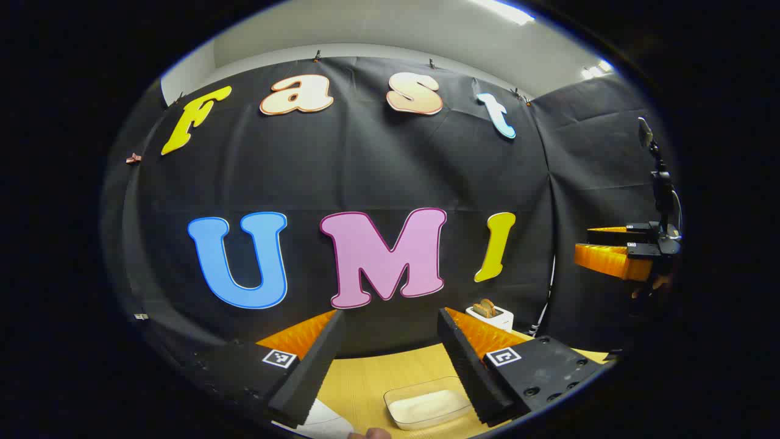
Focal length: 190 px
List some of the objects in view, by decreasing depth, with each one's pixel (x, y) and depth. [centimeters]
1. yellow letter I: [499, 224]; 55.3 cm
2. black curtain: [480, 160]; 53.5 cm
3. white toaster: [504, 319]; 51.1 cm
4. pink letter M: [359, 246]; 48.9 cm

